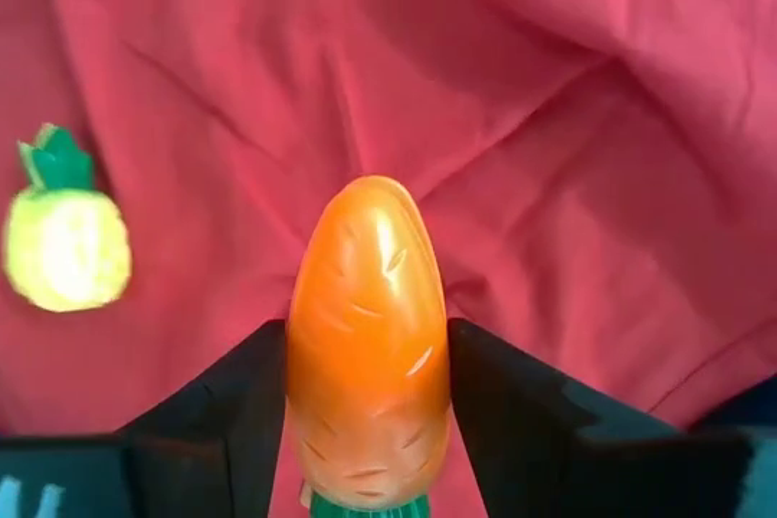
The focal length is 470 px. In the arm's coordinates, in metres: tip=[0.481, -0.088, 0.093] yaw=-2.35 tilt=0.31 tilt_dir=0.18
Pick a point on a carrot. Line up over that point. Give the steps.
Carrot: pixel (366, 338)
Where the gripper would land: (373, 338)
Error right in the image ≈ 0.002 m
Error up in the image ≈ 0.008 m
Image right, in the arm's axes = (cos(yaw), sin(yaw)) = (cos(-2.35), sin(-2.35)) = (-0.703, -0.711)
Image up, in the arm's axes = (-sin(yaw), cos(yaw)) = (0.711, -0.703)
Move = error right × image right + error up × image up = 0.002 × (-0.703, -0.711) + 0.008 × (0.711, -0.703) = (0.004, -0.007) m
Goal = tip + move = (0.481, -0.088) + (0.004, -0.007) = (0.485, -0.095) m
Length of the move = √(0.004² + (-0.007)²) = 0.008 m
Lined up before the move (within 0.02 m)? 0.008 < 0.02, so yes
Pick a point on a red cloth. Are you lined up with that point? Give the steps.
Red cloth: pixel (609, 157)
Where the gripper would land: (373, 338)
Error right in the image ≈ 0.071 m
Error up in the image ≈ 0.043 m
Image right, in the arm's axes = (cos(yaw), sin(yaw)) = (cos(-2.35), sin(-2.35)) = (-0.703, -0.711)
Image up, in the arm's axes = (-sin(yaw), cos(yaw)) = (0.711, -0.703)
Move = error right × image right + error up × image up = 0.071 × (-0.703, -0.711) + 0.043 × (0.711, -0.703) = (-0.019, -0.081) m
Goal = tip + move = (0.481, -0.088) + (-0.019, -0.081) = (0.462, -0.169) m
Length of the move = √((-0.019)² + (-0.081)²) = 0.083 m
Lined up (within 0.02 m)? 0.083 ≥ 0.02, so no
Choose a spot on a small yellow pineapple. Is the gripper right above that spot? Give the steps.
Small yellow pineapple: pixel (65, 246)
Where the gripper would land: (373, 338)
Error right in the image ≈ -0.131 m
Error up in the image ≈ 0.009 m
Image right, in the arm's axes = (cos(yaw), sin(yaw)) = (cos(-2.35), sin(-2.35)) = (-0.703, -0.711)
Image up, in the arm's axes = (-sin(yaw), cos(yaw)) = (0.711, -0.703)
Move = error right × image right + error up × image up = -0.131 × (-0.703, -0.711) + 0.009 × (0.711, -0.703) = (0.098, 0.087) m
Goal = tip + move = (0.481, -0.088) + (0.098, 0.087) = (0.579, -0.001) m
Length of the move = √(0.098² + 0.087²) = 0.131 m
Lined up (within 0.02 m)? 0.131 ≥ 0.02, so no
